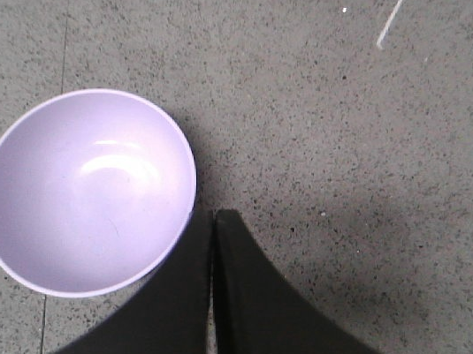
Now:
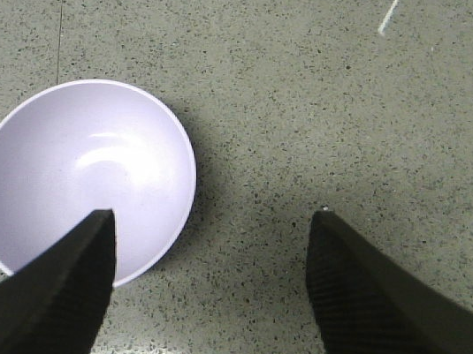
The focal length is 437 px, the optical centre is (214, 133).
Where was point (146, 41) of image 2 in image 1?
[148, 52]
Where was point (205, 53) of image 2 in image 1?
[205, 64]
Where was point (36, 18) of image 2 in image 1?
[42, 32]
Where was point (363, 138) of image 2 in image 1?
[360, 145]
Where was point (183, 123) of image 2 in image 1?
[184, 131]
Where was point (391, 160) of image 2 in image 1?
[387, 166]
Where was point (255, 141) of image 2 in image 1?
[255, 149]
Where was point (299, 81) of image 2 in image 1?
[296, 91]
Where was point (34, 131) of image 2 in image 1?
[39, 139]
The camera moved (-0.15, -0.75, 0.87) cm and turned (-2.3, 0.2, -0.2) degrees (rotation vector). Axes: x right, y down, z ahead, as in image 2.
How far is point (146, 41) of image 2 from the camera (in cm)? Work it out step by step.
In image 1: (148, 52)
Lens distortion: small
Without the rotation = (148, 52) rotated by (2.3, -0.2, 0.2) degrees = (146, 33)
Parallax in y = 33 - 41 = -8 px, too small to triangulate
Estimated depth ≈ 36.9 cm
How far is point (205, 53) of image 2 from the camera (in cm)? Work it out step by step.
In image 1: (205, 64)
Lens distortion: small
Without the rotation = (205, 64) rotated by (2.3, -0.2, 0.2) degrees = (204, 46)
Parallax in y = 46 - 53 = -7 px, too small to triangulate
Estimated depth ≈ 36.5 cm
